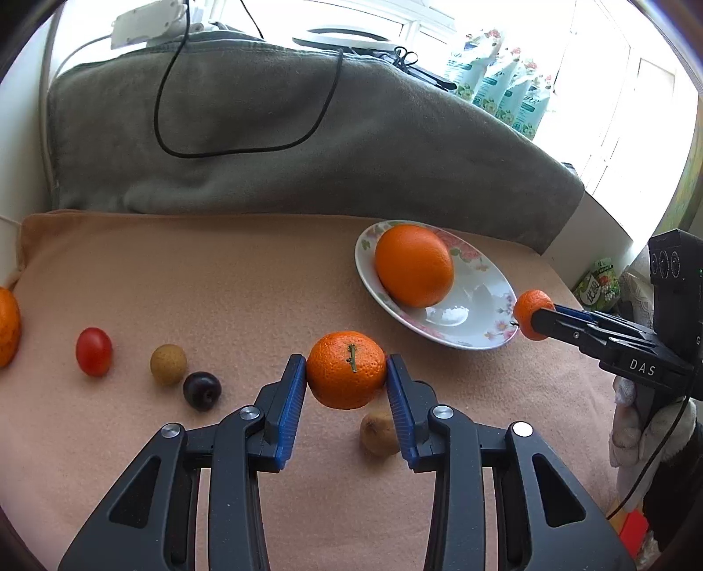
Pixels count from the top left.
Which is closest to the camera between the spot at pixel [408, 480] and the spot at pixel [360, 402]? Answer in a sentence. The spot at pixel [360, 402] is closer.
The spot at pixel [316, 519] nearer to the lens than the spot at pixel [205, 253]? (Y/N) Y
depth from camera for the spot at pixel [198, 97]
In millimeters, please. Tell me briefly. About 163 mm.
Camera-wise, the spot at pixel [251, 228] or the spot at pixel [210, 96], which is closer? Answer in a sentence. The spot at pixel [210, 96] is nearer the lens.
